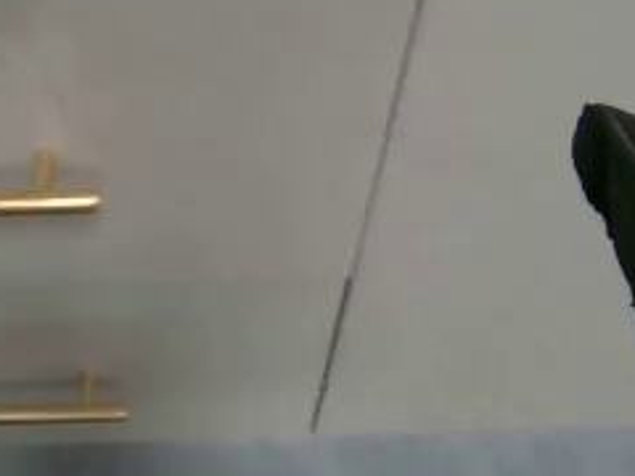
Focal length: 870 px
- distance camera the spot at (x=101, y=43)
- Looks like 36.8 centimeters.
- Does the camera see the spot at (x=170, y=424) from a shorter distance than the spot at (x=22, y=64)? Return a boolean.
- false
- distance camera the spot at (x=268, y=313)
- Maybe 60.4 centimeters.
